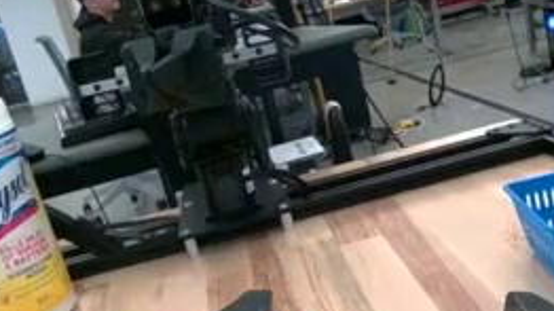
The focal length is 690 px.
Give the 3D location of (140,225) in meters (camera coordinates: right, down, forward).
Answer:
(-0.157, 0.083, 0.811)

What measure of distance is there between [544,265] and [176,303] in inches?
12.54

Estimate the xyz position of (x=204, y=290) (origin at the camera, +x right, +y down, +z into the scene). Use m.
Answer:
(-0.066, 0.126, 0.634)

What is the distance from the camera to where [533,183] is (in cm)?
54.0

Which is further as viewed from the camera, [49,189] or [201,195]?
[49,189]

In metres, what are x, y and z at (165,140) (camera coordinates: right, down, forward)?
(-0.160, -0.020, 1.026)

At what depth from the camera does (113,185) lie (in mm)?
1132

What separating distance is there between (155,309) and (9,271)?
0.424 ft

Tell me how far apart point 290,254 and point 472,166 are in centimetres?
24.7

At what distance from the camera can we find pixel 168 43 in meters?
0.581

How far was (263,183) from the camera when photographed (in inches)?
31.14

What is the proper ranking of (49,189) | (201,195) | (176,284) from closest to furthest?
(176,284)
(201,195)
(49,189)

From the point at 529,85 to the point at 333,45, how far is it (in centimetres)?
354.3

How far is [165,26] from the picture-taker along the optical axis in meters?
0.602

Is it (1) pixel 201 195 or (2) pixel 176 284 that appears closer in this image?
(2) pixel 176 284

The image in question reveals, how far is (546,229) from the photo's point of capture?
1.512 feet

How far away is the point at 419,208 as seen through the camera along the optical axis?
0.699 m

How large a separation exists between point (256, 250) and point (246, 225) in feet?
0.164

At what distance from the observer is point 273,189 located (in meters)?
0.768

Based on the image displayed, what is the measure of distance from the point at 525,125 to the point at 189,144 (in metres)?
0.400

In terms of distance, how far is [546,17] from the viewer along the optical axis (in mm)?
4684

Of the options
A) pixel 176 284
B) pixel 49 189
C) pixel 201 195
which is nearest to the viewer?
pixel 176 284
